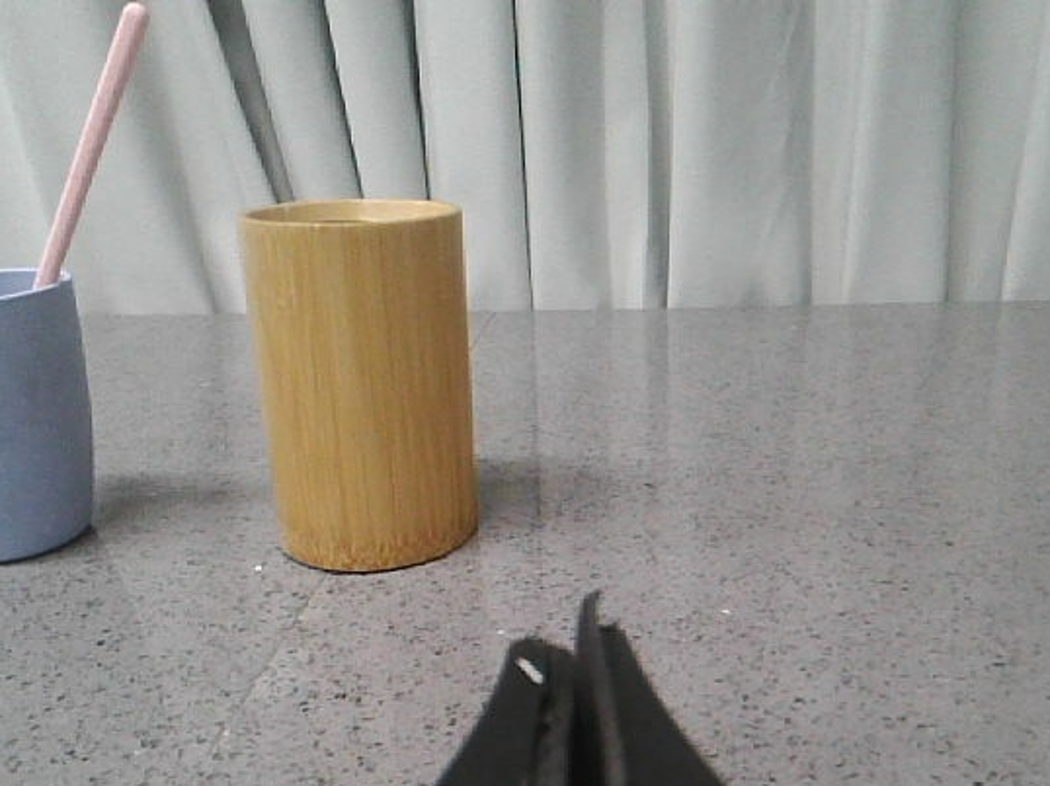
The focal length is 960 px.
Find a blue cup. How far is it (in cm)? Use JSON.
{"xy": [14, 437], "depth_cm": 36.3}
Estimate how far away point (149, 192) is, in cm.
76.7
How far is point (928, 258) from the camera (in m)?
0.736
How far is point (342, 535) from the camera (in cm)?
35.8
